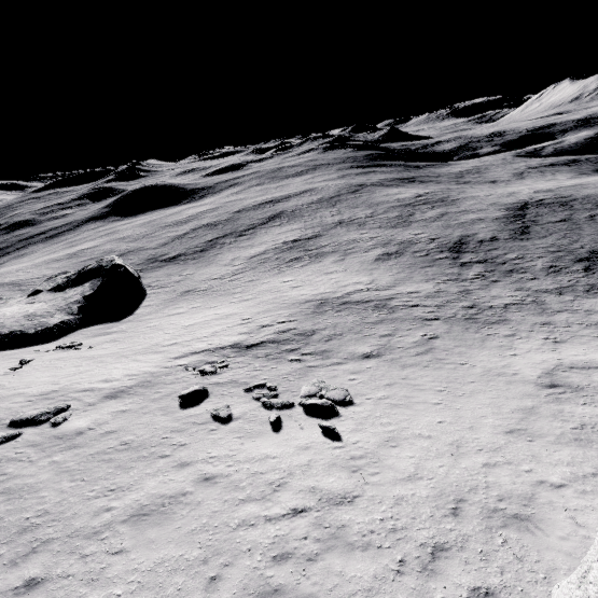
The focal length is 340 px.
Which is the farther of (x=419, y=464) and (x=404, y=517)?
(x=419, y=464)

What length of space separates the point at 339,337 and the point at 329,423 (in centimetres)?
941

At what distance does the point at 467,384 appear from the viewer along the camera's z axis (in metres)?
15.2

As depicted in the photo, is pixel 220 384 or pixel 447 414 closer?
pixel 447 414

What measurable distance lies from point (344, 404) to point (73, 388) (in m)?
13.4

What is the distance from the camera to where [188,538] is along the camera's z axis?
312 inches

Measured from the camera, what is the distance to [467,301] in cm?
2576

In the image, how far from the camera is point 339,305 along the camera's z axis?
26428 mm

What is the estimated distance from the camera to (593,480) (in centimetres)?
932

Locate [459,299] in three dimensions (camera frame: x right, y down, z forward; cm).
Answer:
(1213, 6, 2622)

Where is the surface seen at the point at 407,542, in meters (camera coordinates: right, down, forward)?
(2.43, 5.46, 7.50)

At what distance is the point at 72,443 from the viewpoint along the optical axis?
12.2 meters

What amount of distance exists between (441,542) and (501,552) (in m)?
1.21

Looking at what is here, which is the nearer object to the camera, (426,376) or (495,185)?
(426,376)

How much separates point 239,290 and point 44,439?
84.2 ft

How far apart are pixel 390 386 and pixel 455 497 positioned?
667 cm

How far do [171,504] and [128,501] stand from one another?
1.29 metres

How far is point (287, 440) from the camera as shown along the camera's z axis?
11.7m

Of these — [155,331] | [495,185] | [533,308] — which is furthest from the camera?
[495,185]

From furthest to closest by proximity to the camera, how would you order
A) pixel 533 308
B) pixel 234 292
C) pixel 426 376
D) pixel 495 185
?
pixel 495 185
pixel 234 292
pixel 533 308
pixel 426 376

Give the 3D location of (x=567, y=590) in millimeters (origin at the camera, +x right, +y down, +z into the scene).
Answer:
(4262, 4646, 5323)

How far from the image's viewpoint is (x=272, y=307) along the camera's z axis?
2828 centimetres

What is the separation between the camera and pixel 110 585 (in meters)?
6.93
